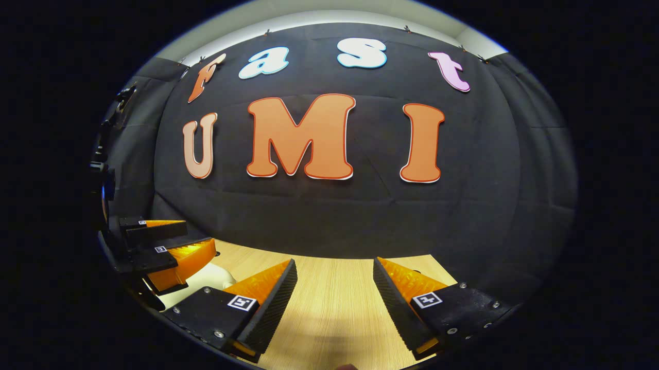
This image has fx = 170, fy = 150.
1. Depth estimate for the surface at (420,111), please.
About 40.7 cm.
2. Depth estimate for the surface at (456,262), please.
About 55.5 cm.
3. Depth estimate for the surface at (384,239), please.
About 56.2 cm.
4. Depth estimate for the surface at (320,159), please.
About 47.9 cm.
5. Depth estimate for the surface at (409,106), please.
About 40.8 cm.
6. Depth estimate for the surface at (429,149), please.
About 44.0 cm.
